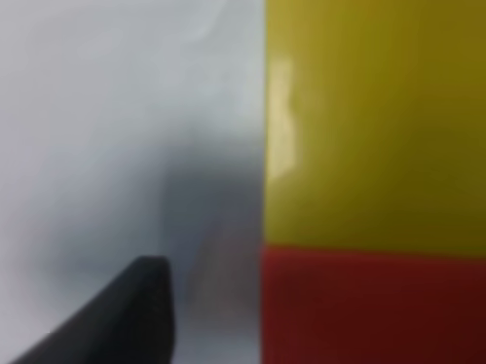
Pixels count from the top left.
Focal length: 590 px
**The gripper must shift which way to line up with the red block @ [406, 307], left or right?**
right

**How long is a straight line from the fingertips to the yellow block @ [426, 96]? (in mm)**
59 mm

